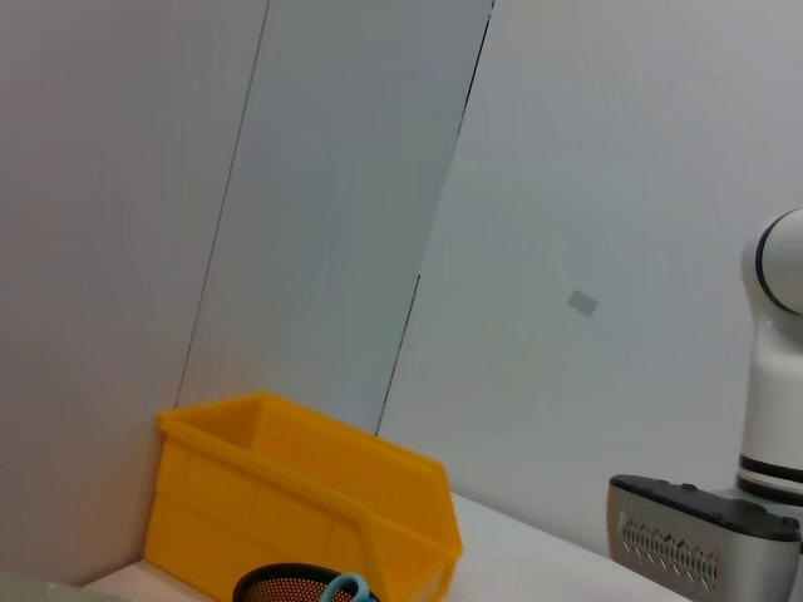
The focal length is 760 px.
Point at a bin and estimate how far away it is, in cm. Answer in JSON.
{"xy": [303, 514], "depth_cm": 52.1}
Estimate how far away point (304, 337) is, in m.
0.726
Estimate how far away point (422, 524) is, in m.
0.622
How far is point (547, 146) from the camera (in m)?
0.882
